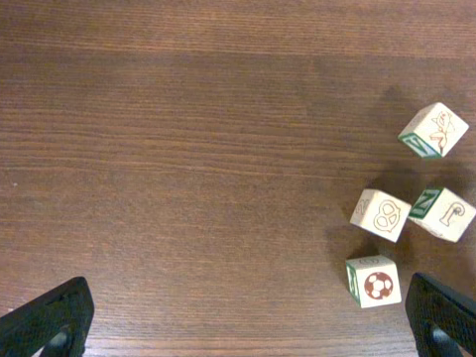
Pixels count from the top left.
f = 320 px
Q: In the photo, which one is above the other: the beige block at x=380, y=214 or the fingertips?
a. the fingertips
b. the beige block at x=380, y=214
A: b
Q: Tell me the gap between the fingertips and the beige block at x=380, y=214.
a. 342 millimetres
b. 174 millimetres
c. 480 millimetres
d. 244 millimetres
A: b
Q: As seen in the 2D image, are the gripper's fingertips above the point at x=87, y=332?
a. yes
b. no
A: a
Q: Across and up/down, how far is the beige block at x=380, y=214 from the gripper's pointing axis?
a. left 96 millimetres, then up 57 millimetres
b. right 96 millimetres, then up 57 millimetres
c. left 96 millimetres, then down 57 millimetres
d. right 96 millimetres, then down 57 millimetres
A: d
